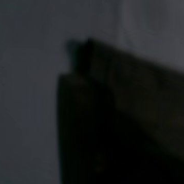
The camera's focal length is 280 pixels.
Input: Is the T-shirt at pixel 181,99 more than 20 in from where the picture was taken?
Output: No
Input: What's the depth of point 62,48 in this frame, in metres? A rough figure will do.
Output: 0.19 m
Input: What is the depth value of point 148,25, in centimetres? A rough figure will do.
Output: 25 cm
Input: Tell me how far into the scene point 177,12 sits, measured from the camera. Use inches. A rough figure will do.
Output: 11 in
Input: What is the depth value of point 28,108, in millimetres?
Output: 172 mm
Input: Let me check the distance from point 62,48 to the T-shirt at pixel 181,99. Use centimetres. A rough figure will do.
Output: 14 cm
